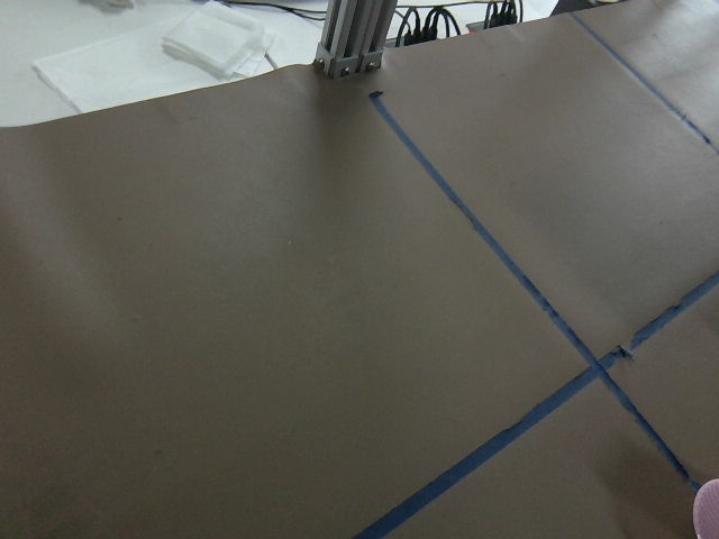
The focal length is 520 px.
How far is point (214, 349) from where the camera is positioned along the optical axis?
0.352 m

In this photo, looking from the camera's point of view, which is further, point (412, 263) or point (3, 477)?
point (412, 263)

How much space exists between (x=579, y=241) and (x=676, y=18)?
472mm

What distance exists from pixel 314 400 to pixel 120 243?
6.97 inches

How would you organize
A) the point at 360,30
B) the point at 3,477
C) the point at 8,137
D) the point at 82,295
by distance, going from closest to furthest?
1. the point at 3,477
2. the point at 82,295
3. the point at 8,137
4. the point at 360,30

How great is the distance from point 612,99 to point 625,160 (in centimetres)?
9.2

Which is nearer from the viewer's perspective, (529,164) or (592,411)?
(592,411)

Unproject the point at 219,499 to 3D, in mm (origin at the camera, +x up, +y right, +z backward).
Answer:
(-135, -83, -310)

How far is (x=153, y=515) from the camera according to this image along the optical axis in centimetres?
29.9

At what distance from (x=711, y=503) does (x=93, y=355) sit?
1.376 feet

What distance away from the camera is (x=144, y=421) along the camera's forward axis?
321 millimetres

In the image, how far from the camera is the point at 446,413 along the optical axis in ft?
1.209

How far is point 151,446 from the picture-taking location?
315 millimetres

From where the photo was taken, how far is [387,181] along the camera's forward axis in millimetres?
457

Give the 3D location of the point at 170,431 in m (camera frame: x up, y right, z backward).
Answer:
(-0.098, -0.117, -0.322)

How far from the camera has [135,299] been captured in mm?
356

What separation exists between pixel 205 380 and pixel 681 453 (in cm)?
35.6

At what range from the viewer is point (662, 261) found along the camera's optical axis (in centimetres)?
48.8

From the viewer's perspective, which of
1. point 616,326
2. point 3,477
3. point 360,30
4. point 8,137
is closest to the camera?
point 3,477

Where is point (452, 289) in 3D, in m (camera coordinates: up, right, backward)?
(-0.013, 0.074, -0.419)

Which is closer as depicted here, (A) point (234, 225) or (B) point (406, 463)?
(B) point (406, 463)

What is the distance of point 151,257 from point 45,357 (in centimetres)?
9.2

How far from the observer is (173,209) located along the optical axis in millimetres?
395
